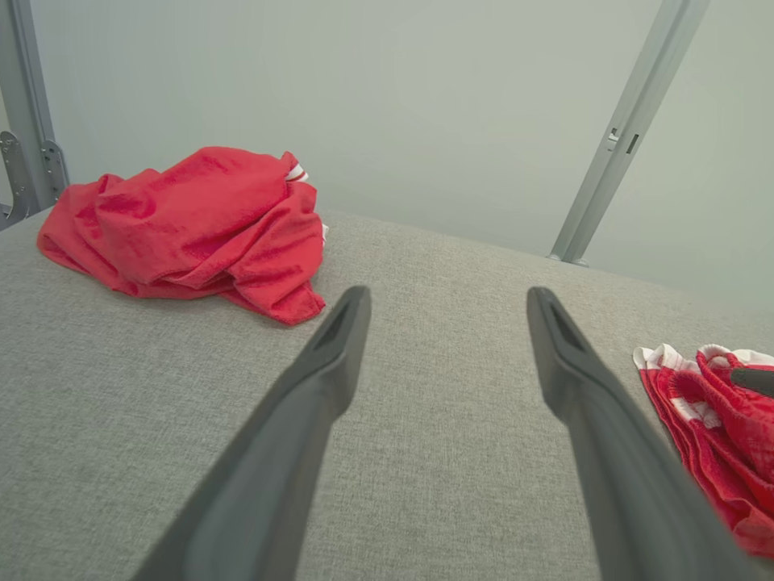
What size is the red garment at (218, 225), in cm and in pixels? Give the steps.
Actual size ≈ 19.9 cm
Opposite edges: (61, 197), (322, 244)
Apparent size = √((322 - 61)² + (244 - 197)²) = 265 px
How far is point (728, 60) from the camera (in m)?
0.625
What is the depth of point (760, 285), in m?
0.854
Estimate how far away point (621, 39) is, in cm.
60.6
